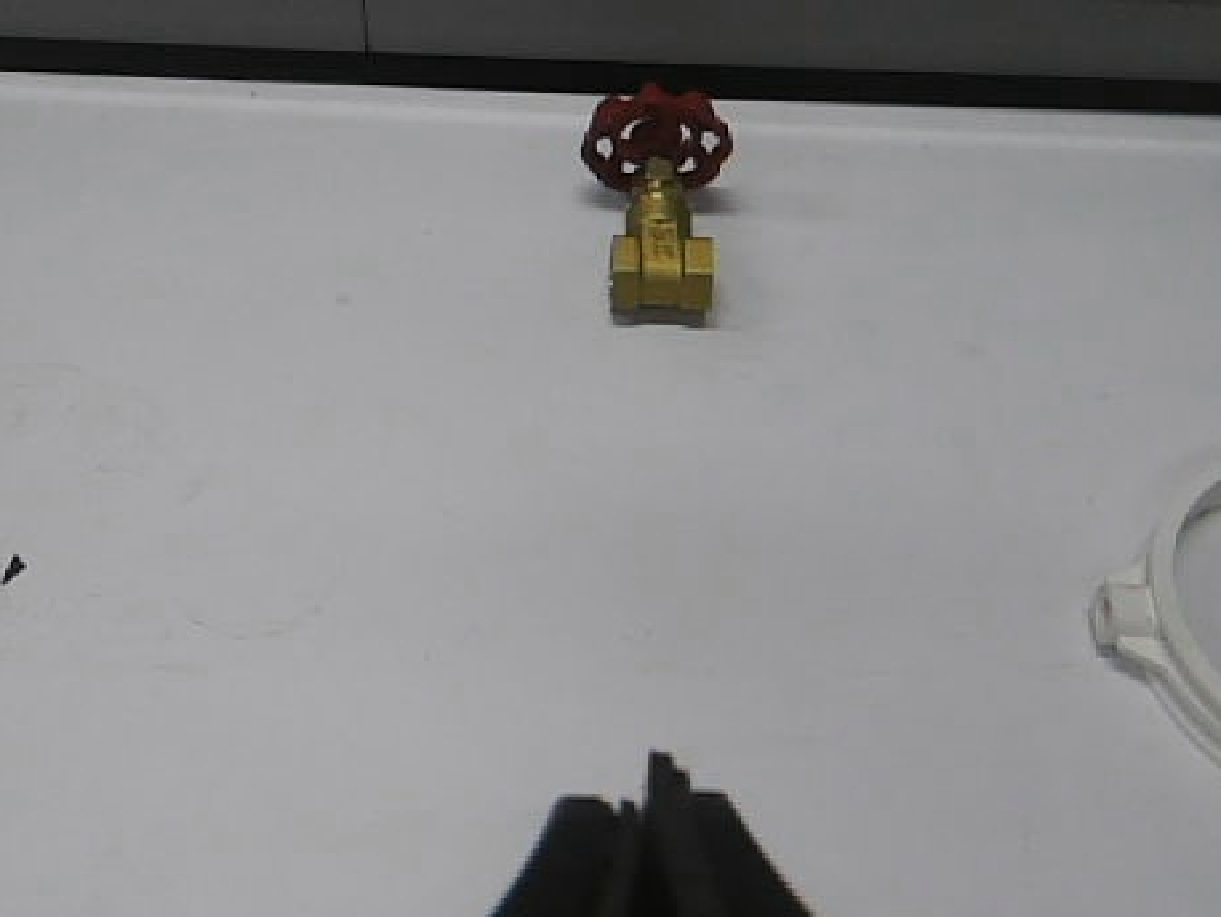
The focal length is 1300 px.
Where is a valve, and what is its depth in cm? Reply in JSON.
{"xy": [654, 145], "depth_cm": 45.9}
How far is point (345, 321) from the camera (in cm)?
43.7
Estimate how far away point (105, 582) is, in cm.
37.2
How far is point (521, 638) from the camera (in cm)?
37.0
